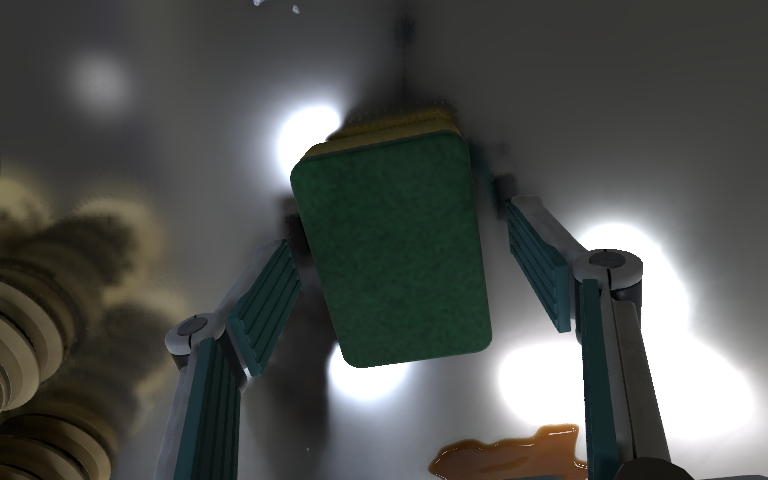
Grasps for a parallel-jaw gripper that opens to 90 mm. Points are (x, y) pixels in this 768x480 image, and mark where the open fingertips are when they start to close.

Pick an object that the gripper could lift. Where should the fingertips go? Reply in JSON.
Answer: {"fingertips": [[303, 255], [499, 222]]}

